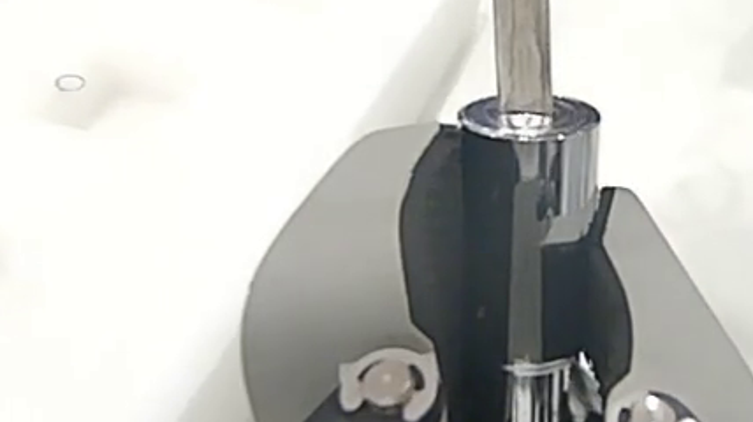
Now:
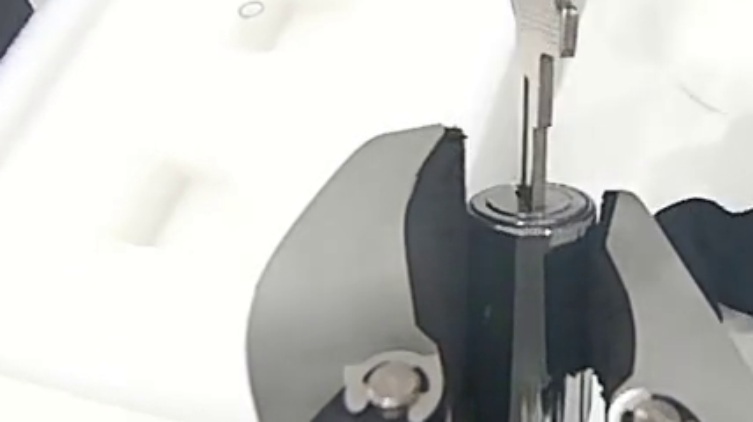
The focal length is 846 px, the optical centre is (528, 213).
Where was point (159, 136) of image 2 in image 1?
out of view
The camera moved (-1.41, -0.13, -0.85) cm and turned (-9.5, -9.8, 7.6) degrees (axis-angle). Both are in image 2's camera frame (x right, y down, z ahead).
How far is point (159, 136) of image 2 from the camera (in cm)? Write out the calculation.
Same point in image 1: out of view, so can't triangulate
Estimated depth: about 31.1 cm
